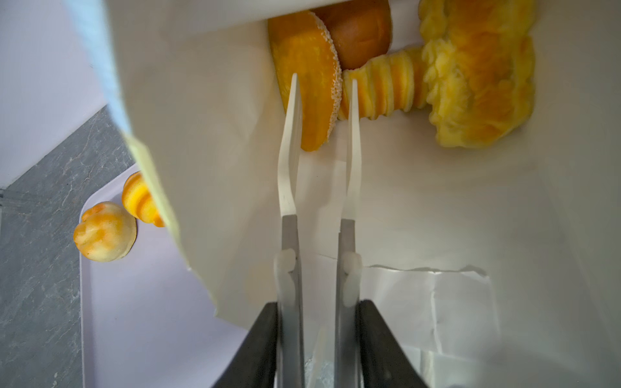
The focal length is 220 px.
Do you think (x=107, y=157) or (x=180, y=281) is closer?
(x=180, y=281)

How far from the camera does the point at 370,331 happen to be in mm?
76

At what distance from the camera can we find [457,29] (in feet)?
0.49

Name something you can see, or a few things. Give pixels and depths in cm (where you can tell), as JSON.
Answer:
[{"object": "paper bag", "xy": [218, 134]}, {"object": "brown round bun", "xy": [359, 30], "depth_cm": 19.5}, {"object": "long ridged loaf", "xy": [386, 87], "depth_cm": 20.0}]

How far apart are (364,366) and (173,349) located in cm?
28.9

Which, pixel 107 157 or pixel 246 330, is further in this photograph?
pixel 107 157

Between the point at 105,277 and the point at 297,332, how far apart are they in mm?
398

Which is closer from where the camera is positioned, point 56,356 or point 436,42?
point 436,42

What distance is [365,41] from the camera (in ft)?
0.65

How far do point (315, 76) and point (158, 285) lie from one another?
316mm

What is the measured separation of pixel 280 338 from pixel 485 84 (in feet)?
0.61

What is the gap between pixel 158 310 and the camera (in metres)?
0.28

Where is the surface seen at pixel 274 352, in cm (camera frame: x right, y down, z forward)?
(-1.5, 5.6, 8.2)

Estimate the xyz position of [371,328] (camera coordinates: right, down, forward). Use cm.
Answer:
(2.0, 4.5, 7.6)

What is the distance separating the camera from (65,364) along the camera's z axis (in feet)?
1.04

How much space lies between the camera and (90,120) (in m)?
0.45

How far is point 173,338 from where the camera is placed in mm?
269

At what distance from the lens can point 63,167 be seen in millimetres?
436
